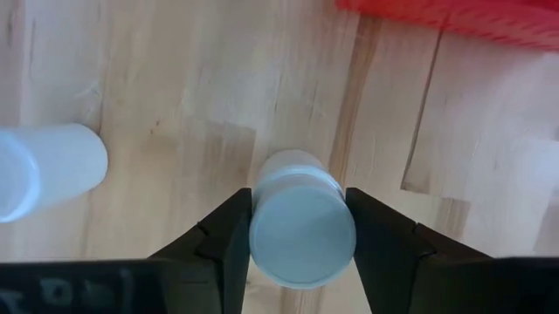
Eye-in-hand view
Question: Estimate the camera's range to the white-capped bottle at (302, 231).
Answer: About 9.2 cm.

